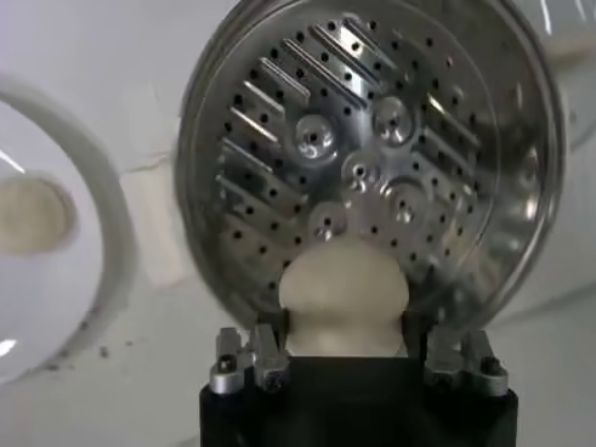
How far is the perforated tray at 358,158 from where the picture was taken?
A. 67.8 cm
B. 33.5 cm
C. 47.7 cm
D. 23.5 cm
B
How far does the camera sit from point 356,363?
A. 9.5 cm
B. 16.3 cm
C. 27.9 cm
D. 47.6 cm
B
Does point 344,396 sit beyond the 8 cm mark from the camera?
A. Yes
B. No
A
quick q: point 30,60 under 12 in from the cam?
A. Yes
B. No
B
